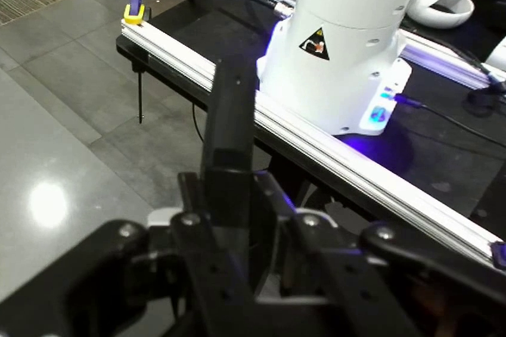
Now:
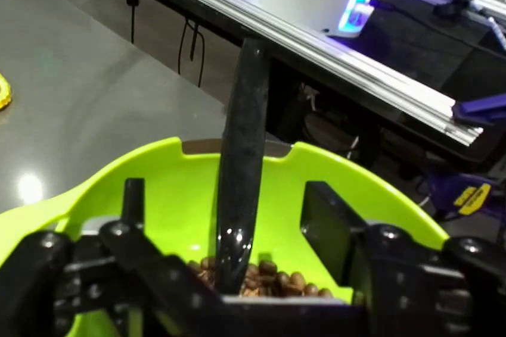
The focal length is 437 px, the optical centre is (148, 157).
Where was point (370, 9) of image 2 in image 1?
[394, 103]
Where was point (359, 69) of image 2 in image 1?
[382, 188]
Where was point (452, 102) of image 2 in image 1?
[492, 238]
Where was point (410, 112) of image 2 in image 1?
[443, 242]
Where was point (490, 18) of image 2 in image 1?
out of view
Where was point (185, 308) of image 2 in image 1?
on the gripper
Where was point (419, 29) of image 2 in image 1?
[451, 122]
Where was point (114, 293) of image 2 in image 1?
on the gripper
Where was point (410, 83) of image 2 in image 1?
[442, 210]
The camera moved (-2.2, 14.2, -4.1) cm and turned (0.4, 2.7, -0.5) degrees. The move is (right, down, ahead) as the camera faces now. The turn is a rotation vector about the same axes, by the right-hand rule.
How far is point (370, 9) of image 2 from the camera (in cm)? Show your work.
In image 1: (394, 103)
Lens distortion: small
With the camera's turn undone = (394, 103) rotated by (-0.4, -2.7, 0.5) degrees = (368, 109)
Parallax in y = 109 - 9 = 100 px
Pixels from centre = 109 - 157 = -48 px
Depth = (focal length · move down - pixels from centre · move ahead) / parallax = (437 · 14.2 - (-48) · (-4.1)) / 100 = (6205.4 - 196.8) / 100 = 6008.6 / 100 = 60.1 cm
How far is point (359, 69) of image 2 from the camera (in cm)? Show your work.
In image 1: (382, 188)
Lens distortion: small
With the camera's turn undone = (382, 188) rotated by (-0.4, -2.7, 0.5) degrees = (356, 192)
Parallax in y = 192 - 69 = 123 px
Pixels from centre = 192 - 157 = 35 px
Depth = (focal length · move down - pixels from centre · move ahead) / parallax = (437 · 14.2 - 35 · (-4.1)) / 123 = (6205.4 - (-143.5)) / 123 = 6348.9 / 123 = 51.6 cm
